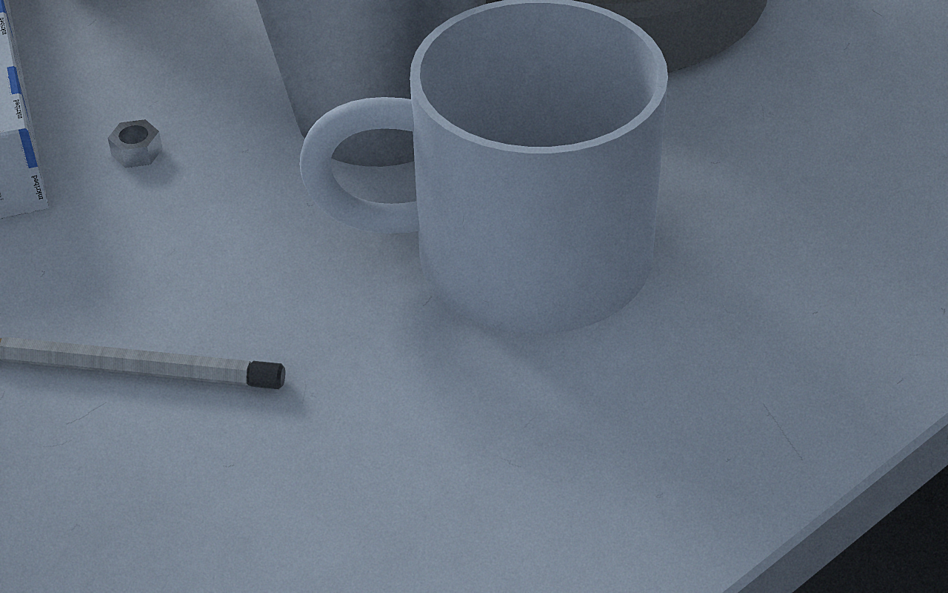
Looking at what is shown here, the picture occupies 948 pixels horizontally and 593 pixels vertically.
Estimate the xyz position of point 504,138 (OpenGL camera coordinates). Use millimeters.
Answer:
(11, 55, -562)

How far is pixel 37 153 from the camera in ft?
1.907

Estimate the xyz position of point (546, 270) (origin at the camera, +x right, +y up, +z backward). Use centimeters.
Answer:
(2.3, 0.8, -50.4)

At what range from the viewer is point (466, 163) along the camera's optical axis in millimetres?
482

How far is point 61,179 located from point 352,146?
0.106m

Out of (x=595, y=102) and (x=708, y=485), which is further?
(x=595, y=102)

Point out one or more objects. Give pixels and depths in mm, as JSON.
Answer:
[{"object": "mug", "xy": [517, 201], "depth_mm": 485}]

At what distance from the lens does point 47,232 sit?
0.562 m

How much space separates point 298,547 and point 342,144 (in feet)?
0.556

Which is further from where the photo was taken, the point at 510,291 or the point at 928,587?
the point at 928,587

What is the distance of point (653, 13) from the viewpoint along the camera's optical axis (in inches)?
23.40

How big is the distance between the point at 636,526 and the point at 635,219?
0.324 feet

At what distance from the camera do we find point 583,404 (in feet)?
1.645

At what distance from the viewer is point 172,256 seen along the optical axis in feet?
1.811

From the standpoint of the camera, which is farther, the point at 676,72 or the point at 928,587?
the point at 928,587

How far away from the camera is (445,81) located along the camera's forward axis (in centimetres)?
52.8

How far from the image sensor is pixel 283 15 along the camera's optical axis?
1.763ft

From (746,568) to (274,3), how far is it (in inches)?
9.38
